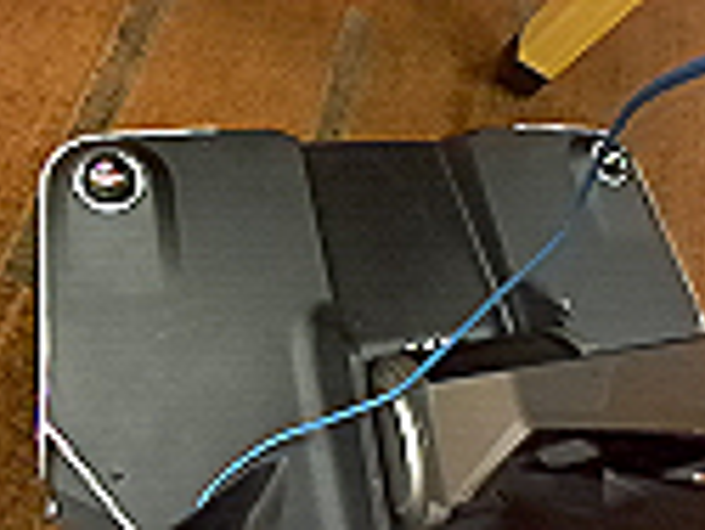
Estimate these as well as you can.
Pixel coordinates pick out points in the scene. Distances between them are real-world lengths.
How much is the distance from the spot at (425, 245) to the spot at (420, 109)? Approximately 0.444 m.
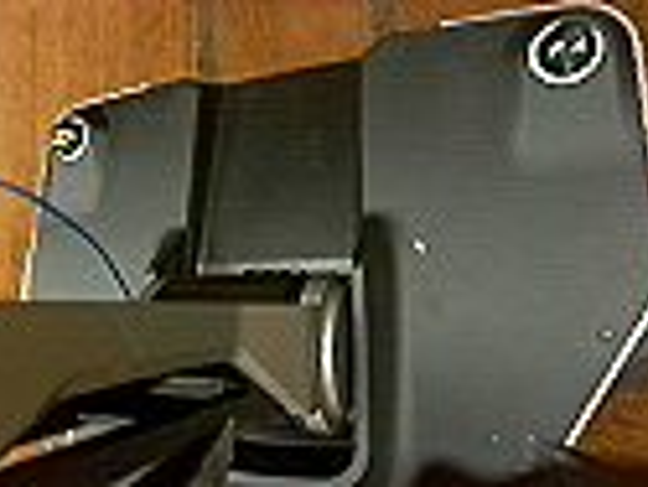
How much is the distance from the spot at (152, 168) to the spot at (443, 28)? Approximately 0.333 m.
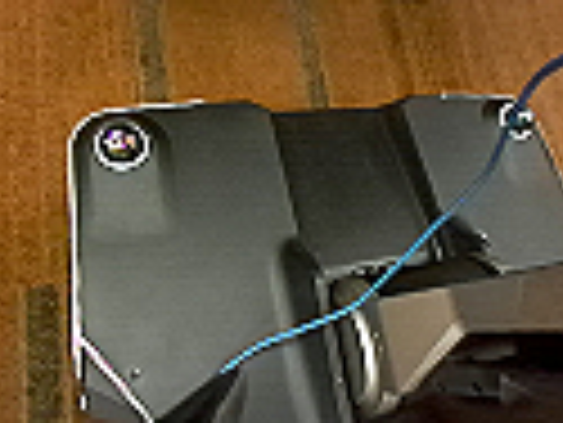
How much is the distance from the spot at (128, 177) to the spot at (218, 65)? Approximately 0.455 m.
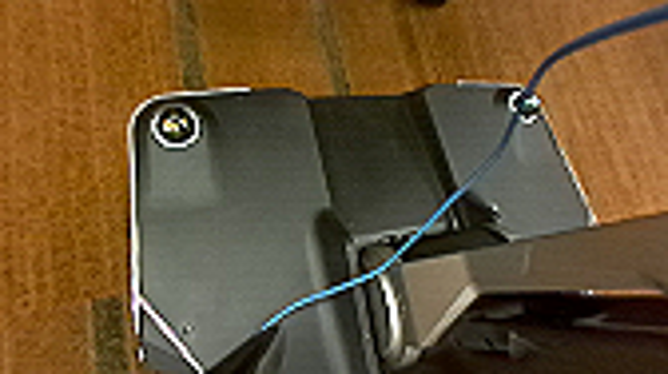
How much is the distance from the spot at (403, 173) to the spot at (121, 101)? Approximately 0.564 m.
